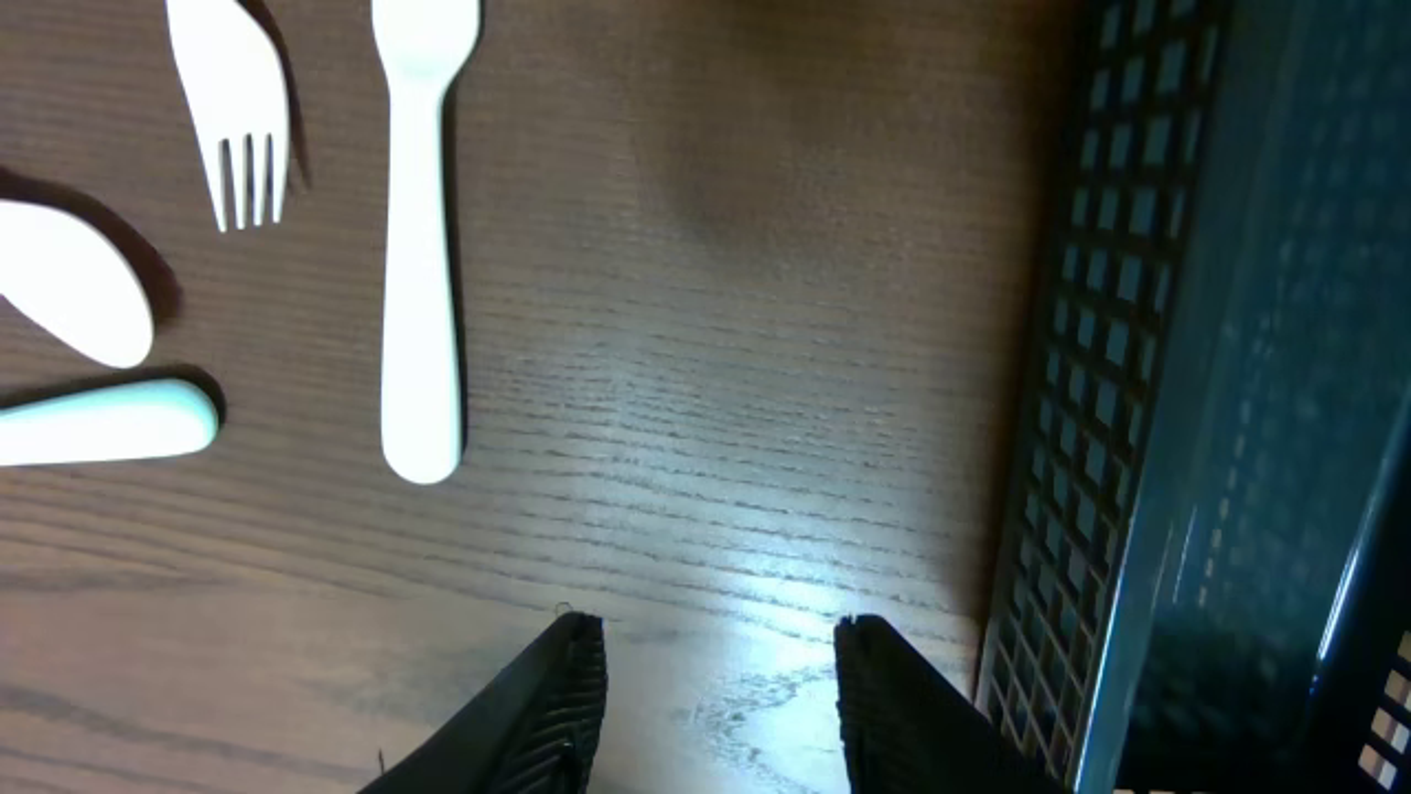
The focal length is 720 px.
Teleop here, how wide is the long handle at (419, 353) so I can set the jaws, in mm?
I'd estimate 17 mm.

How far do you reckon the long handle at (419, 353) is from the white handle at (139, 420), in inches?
That's roughly 3.3 in.

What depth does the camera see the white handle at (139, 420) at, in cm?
I'd say 20.0 cm.

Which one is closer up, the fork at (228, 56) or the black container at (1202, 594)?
The fork, by the look of it.

